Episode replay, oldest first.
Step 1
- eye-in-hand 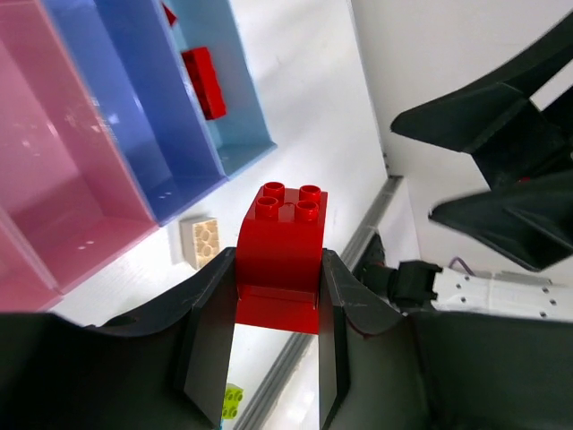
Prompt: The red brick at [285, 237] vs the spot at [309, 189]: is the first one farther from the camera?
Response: No.

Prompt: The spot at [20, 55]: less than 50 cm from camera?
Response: Yes.

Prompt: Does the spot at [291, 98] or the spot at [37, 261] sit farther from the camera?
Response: the spot at [291, 98]

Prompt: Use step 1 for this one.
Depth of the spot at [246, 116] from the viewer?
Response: Depth: 34.6 cm.

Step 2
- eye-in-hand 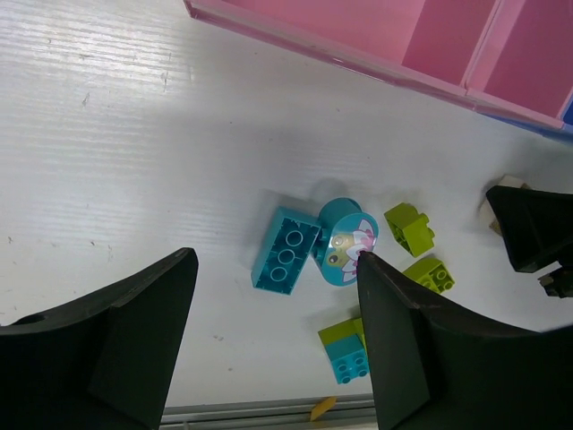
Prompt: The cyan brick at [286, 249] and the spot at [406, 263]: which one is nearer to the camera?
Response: Should be the cyan brick at [286, 249].

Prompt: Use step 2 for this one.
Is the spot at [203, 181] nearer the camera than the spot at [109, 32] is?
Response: No.

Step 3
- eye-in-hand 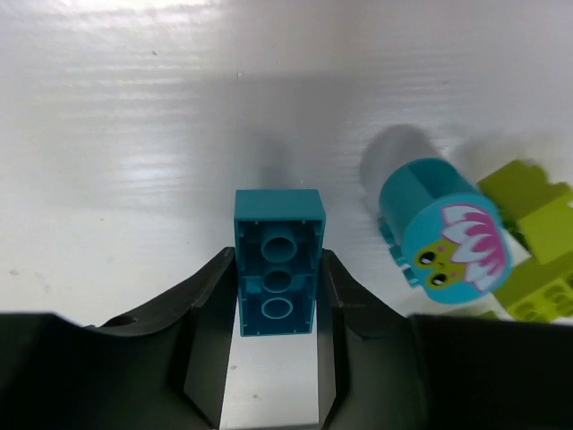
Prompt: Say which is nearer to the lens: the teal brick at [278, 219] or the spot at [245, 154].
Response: The teal brick at [278, 219] is closer to the camera.

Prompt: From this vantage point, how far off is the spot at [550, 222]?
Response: The depth is 13.8 cm.

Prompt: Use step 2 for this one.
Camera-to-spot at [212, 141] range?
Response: The depth is 24.2 cm.

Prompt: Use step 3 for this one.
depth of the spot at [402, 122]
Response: Estimated at 14.2 cm.

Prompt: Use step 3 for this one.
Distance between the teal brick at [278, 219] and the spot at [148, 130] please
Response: I get 6.5 cm.

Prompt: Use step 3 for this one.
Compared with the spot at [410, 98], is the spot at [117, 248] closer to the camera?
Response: No.

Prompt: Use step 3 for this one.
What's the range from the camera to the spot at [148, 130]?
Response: That's 13.7 cm.

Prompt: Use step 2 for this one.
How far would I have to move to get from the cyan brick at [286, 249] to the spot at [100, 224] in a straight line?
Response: Roughly 13.4 cm in a straight line.

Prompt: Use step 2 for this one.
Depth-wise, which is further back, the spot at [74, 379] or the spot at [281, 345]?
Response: I think the spot at [281, 345].

